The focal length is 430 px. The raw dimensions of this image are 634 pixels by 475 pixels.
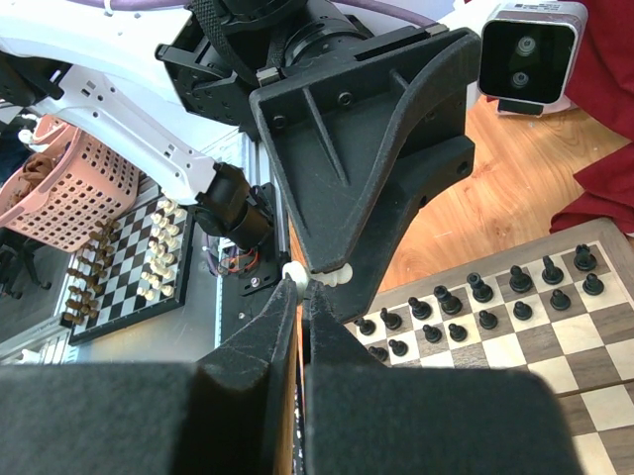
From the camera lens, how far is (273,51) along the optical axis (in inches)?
9.24

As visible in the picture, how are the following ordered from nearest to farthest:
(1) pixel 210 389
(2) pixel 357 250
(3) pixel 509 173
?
(1) pixel 210 389, (2) pixel 357 250, (3) pixel 509 173

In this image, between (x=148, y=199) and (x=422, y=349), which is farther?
(x=148, y=199)

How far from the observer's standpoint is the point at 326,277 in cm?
15.2

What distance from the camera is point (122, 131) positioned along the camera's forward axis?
469mm

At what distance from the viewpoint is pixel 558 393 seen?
0.342 meters

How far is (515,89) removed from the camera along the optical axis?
0.717 ft

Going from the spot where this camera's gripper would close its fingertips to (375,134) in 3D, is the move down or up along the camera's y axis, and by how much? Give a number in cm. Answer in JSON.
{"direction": "up", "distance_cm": 6.1}

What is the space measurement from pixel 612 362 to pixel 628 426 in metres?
0.046

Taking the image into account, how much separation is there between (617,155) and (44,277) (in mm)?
3564

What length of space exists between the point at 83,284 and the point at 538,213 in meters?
0.798

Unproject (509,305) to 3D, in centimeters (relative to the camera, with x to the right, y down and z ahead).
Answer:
(18.1, 6.4, 39.6)

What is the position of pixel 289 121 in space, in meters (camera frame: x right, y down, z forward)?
(-0.011, -0.049, 0.180)

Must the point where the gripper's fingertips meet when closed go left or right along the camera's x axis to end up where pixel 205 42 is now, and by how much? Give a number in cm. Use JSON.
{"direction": "left", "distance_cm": 7.2}

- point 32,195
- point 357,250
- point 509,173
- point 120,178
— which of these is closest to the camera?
point 357,250

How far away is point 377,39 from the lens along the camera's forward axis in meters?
0.193

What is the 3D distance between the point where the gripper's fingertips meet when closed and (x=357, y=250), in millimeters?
40

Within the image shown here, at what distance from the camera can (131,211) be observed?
3.004ft

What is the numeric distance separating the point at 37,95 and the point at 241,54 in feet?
0.896

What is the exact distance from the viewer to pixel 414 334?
0.433 metres

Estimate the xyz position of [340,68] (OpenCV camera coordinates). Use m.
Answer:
(0.010, -0.071, 0.179)

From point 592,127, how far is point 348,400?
0.553 meters

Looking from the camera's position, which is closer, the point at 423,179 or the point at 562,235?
the point at 423,179

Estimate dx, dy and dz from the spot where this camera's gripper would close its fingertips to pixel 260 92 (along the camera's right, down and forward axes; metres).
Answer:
(-0.019, -0.079, 0.028)

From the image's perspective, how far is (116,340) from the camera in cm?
73.9

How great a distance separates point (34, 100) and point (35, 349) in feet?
2.146

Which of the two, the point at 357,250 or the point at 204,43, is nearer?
the point at 357,250
